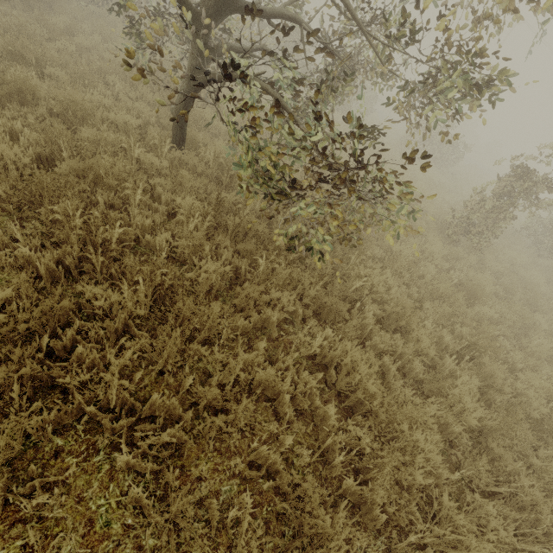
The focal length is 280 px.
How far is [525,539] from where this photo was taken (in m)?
3.20

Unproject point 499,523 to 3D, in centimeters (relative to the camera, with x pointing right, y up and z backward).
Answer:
(232, -256, -287)

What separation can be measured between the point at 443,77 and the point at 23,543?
6.19 m

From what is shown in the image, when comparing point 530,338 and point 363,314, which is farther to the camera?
point 530,338

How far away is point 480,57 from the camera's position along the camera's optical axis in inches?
128

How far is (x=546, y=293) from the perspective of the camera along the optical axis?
8.71 metres

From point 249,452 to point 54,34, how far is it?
10881 millimetres

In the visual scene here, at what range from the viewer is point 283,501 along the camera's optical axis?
2.61 meters

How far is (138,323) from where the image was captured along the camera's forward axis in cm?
327

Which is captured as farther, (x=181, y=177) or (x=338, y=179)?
(x=181, y=177)

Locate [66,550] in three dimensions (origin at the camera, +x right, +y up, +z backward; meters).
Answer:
(-1.47, -1.92, -1.93)

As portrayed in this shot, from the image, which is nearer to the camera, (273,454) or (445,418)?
(273,454)

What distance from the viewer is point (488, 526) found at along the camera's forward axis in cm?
289

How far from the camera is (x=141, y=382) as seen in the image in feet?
9.35

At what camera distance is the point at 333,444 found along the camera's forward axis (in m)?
2.91

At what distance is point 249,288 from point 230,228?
117 centimetres

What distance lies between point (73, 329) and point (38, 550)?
63.8 inches

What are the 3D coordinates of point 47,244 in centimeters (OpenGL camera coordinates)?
(-262, 37, -316)

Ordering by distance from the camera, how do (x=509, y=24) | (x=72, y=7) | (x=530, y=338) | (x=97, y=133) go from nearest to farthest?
(x=509, y=24), (x=97, y=133), (x=530, y=338), (x=72, y=7)

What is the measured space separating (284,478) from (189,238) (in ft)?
10.3

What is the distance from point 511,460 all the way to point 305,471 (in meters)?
2.76

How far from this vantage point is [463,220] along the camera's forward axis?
8.30 m

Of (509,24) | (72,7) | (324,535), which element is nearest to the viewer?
(324,535)
